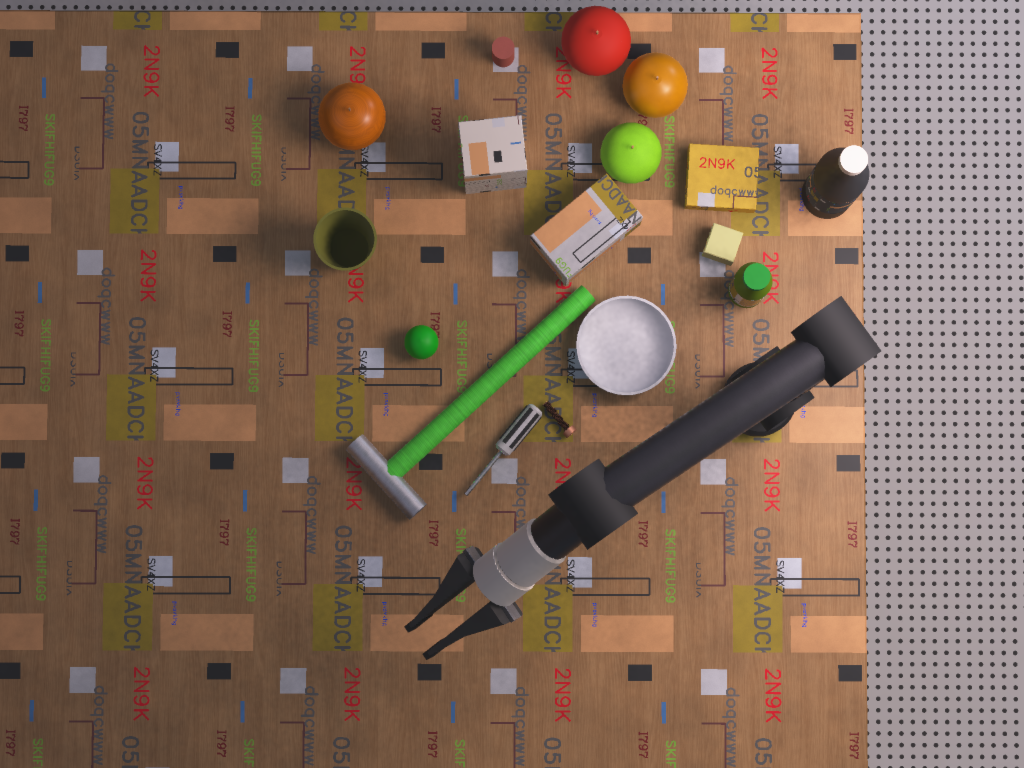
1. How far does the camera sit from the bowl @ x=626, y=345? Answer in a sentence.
The picture puts the bowl @ x=626, y=345 at a depth of 291 centimeters.
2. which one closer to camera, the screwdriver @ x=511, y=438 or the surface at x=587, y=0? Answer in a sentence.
Looking at the screwdriver @ x=511, y=438 and the surface at x=587, y=0, what sits nearer the lens is the screwdriver @ x=511, y=438.
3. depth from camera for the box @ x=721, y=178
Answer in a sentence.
In this image, the depth of the box @ x=721, y=178 is roughly 290 centimeters.
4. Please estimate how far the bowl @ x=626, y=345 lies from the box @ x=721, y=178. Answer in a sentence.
The real-world distance between the bowl @ x=626, y=345 and the box @ x=721, y=178 is approximately 22 centimeters.
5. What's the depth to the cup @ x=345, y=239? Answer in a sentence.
The cup @ x=345, y=239 sits 292 centimeters from the camera.
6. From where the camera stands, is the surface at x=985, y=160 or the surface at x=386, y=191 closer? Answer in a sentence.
Depth-wise, of the surface at x=985, y=160 and the surface at x=386, y=191, the nearer is the surface at x=386, y=191.
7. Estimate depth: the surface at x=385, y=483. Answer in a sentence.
The distance from the camera to the surface at x=385, y=483 is 287 centimeters.
